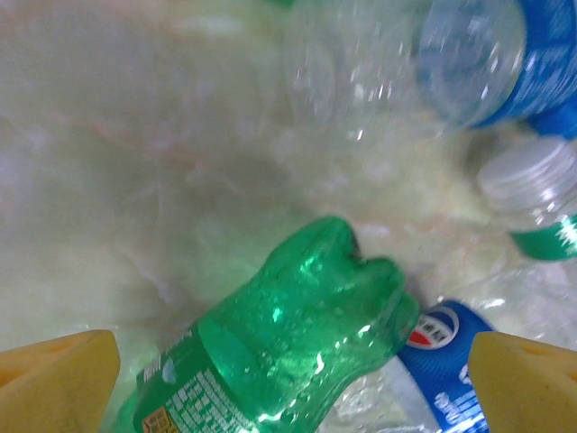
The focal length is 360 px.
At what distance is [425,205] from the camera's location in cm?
18.8

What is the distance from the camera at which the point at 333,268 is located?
0.420 feet

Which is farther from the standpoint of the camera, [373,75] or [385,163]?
[385,163]

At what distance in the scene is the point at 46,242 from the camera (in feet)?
0.472

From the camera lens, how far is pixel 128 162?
5.91 inches

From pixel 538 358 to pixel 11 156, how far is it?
0.597 ft

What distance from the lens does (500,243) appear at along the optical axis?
202 millimetres

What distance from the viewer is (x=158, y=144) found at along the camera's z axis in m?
0.153

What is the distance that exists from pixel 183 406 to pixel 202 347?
19mm

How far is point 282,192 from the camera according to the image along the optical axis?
0.550 feet

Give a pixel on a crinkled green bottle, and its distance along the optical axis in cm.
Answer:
(297,334), 12.3 cm

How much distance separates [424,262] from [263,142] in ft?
0.349

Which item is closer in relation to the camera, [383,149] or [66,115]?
[66,115]

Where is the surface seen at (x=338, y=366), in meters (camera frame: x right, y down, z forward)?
(0.018, 0.053, 0.125)

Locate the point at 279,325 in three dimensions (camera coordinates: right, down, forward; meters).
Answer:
(-0.003, 0.038, 0.124)

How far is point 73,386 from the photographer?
7.5 cm

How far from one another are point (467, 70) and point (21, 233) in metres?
0.185

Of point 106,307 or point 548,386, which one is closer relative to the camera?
point 548,386
